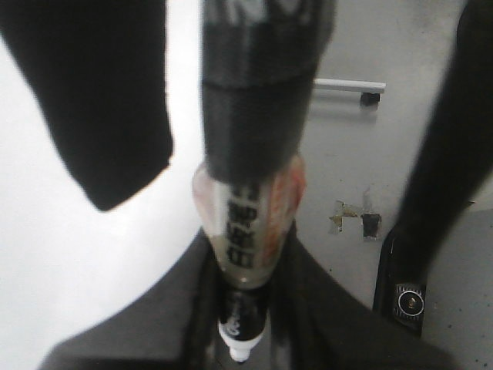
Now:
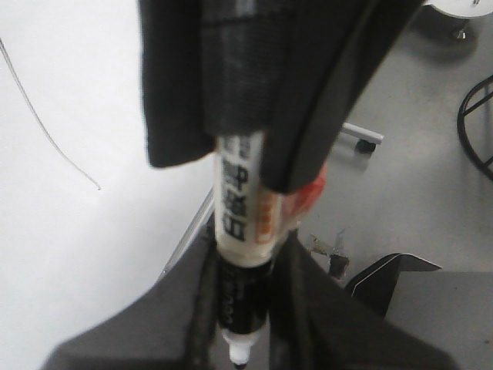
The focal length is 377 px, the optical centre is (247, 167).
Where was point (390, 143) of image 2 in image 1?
[394, 89]
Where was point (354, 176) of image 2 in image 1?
[366, 131]
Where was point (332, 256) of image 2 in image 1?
[363, 216]
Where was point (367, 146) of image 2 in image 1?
[372, 98]
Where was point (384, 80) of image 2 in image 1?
[372, 24]
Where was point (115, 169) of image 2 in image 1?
[125, 221]
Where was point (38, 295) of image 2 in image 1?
hidden
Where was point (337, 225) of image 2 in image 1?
[360, 184]
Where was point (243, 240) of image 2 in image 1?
moved
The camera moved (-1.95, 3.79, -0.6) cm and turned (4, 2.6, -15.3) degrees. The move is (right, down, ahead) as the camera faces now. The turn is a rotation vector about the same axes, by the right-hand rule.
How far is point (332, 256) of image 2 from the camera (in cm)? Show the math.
Same point in image 1: (363, 216)
Lens distortion: small
Corrected for the turn = (363, 216) rotated by (-4, -2.6, 15.3) degrees = (326, 269)
Disparity in y = 269 - 256 = 13 px
Pixels from centre = 269 - 167 = 102 px
Depth = (focal length * move down - pixels from centre * move ahead) / disparity = (377 * 3.79 - 102 * (-0.6)) / 13 = (1428.83 - (-61.2)) / 13 = 1490.03 / 13 = 114.6 cm
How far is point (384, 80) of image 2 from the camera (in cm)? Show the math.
Same point in image 1: (372, 24)
Lens distortion: small
Corrected for the turn = (372, 24) rotated by (-4, -2.6, 15.3) degrees = (380, 89)
Disparity in y = 89 - 80 = 9 px, too small to triangulate
Depth by eye: about 142.5 cm
